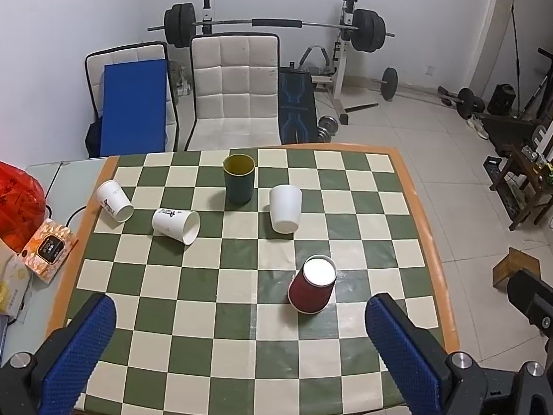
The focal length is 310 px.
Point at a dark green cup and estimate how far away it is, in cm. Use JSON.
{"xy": [239, 177], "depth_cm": 64.9}
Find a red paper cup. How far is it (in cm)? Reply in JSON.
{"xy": [312, 284], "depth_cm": 48.3}
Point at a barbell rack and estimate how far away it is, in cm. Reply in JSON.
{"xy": [346, 33], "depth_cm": 180.9}
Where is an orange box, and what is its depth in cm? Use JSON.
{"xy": [48, 249], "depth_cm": 59.0}
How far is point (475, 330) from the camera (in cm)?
111.0
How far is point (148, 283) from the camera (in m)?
0.60
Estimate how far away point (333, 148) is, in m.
0.84
